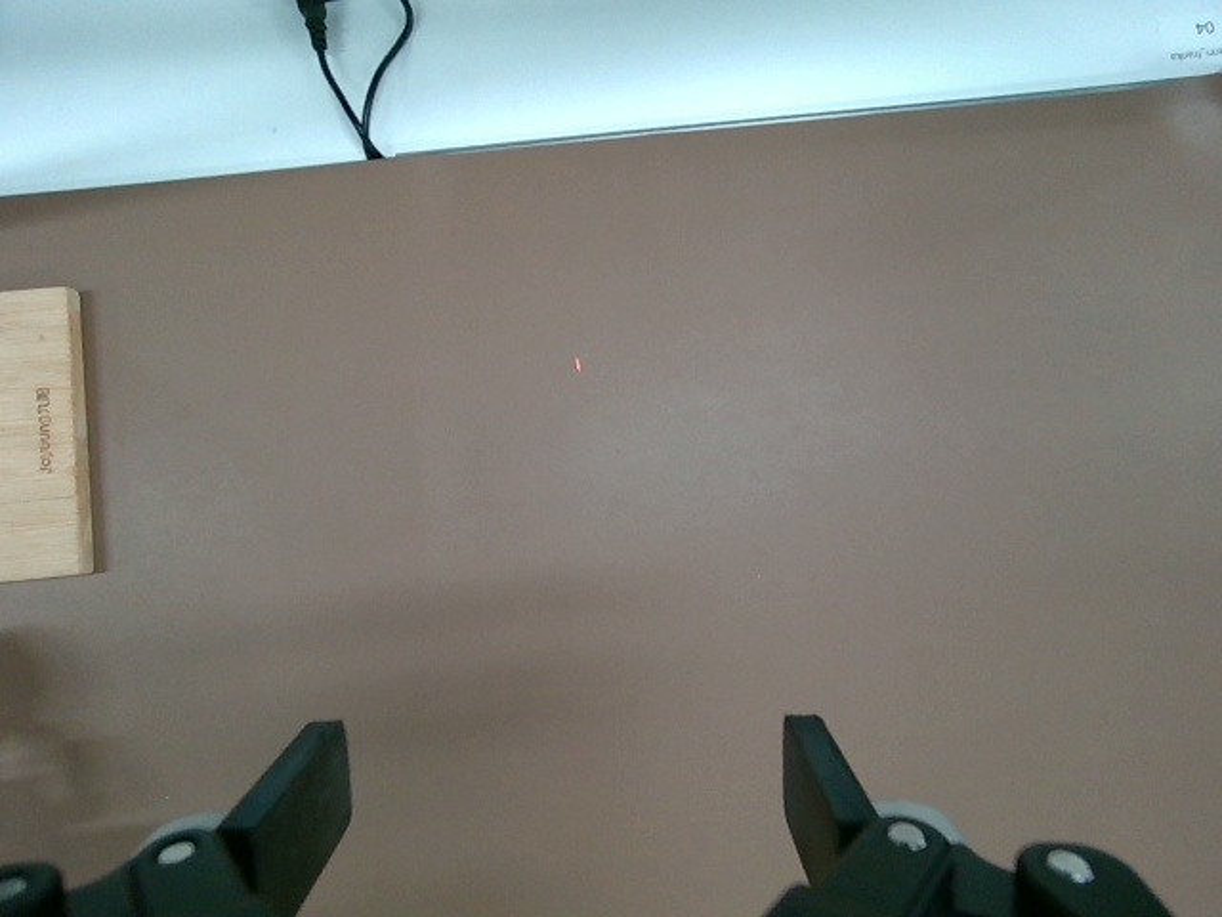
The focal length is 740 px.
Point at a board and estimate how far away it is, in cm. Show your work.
Location: (42, 432)
Edge pixels: (47, 289), (47, 575)
Apparent span = 575 − 289 = 286 px
Actual span ≈ 23.4 cm
Distance = focal length × actual span / apparent span = 740 × 23.4 / 286 = 60.5 cm
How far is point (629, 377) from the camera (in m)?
0.62
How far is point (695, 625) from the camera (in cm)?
60.8
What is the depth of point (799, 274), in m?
0.62
